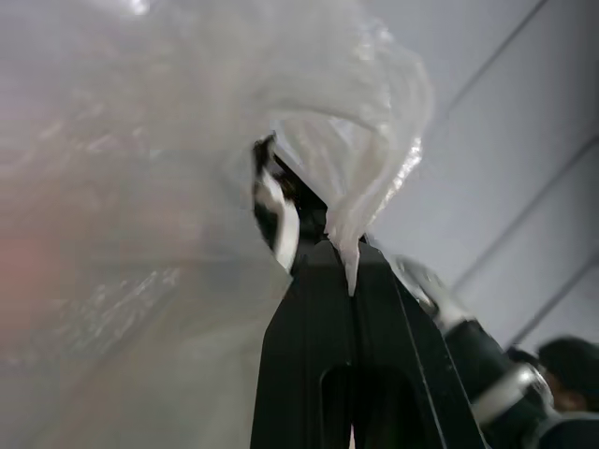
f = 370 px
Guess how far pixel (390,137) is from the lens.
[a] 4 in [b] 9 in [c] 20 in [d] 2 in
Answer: a
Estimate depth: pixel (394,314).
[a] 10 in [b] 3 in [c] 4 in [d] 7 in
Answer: b
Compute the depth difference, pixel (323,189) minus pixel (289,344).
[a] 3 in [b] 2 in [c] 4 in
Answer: b
